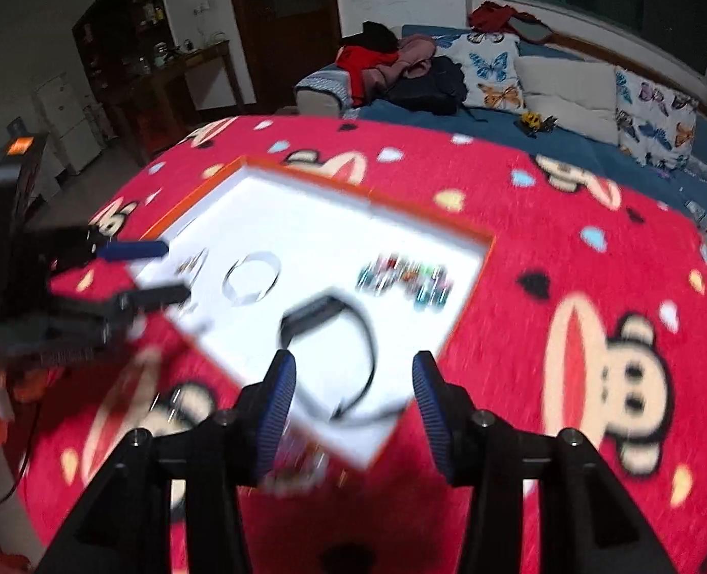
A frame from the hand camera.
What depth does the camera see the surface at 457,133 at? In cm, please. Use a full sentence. The depth of the surface at 457,133 is 104.2 cm.
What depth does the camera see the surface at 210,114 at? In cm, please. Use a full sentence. The depth of the surface at 210,114 is 245.7 cm.
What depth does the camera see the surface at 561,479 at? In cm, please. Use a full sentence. The depth of the surface at 561,479 is 5.3 cm.
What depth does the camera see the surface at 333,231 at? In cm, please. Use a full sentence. The depth of the surface at 333,231 is 27.8 cm.
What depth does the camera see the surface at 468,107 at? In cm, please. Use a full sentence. The depth of the surface at 468,107 is 119.6 cm.
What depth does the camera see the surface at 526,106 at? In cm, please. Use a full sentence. The depth of the surface at 526,106 is 116.6 cm.
